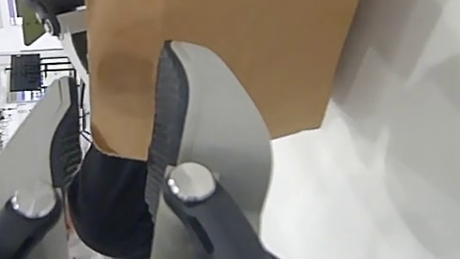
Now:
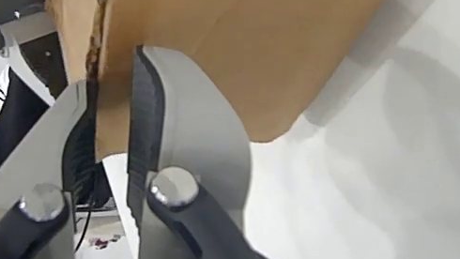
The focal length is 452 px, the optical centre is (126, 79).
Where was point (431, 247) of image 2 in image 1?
[419, 178]
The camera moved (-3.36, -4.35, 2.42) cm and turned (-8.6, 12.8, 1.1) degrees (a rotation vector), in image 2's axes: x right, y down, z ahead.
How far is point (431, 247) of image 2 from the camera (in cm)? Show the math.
Same point in image 1: (419, 178)
Lens distortion: too large to triangulate
Depth by eye ≈ 13.0 cm
